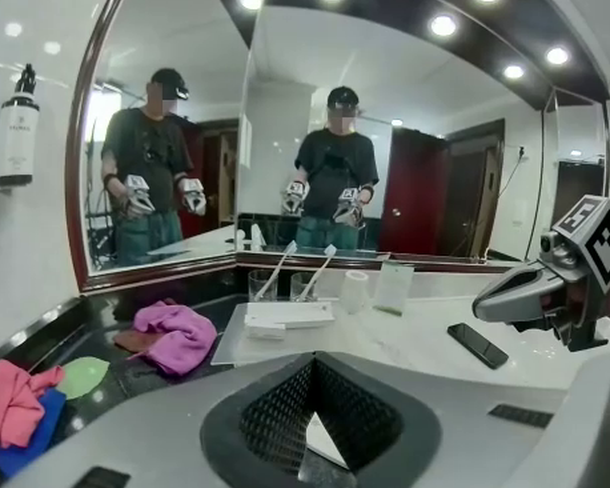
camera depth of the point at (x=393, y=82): 130.8 cm
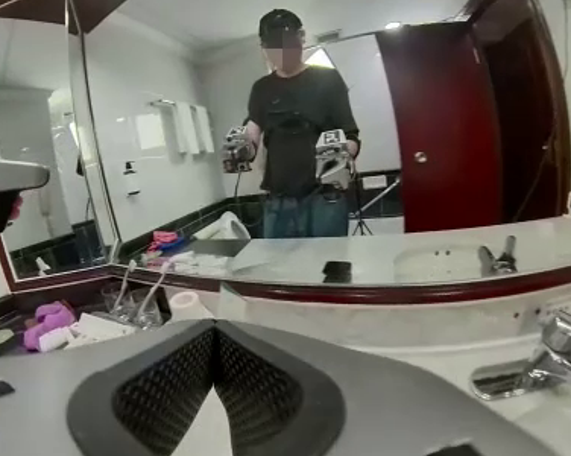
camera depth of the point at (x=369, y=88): 150.9 cm
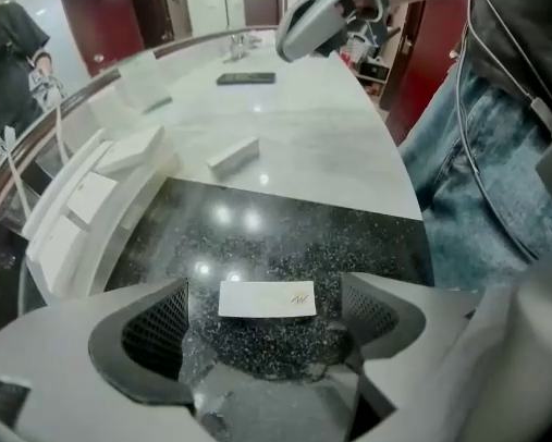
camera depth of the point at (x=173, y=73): 33.9 cm
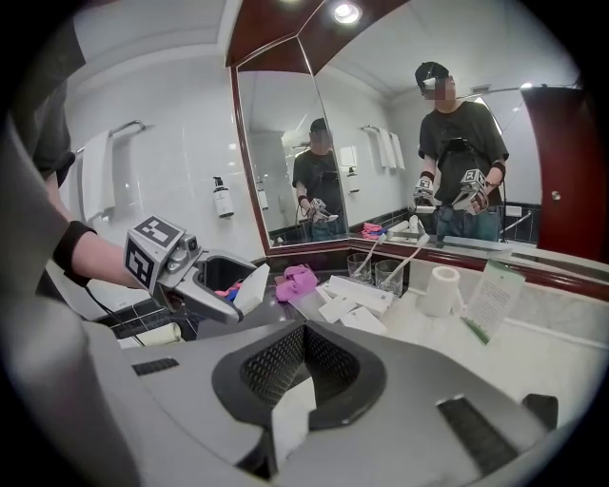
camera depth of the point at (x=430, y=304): 25.6 cm
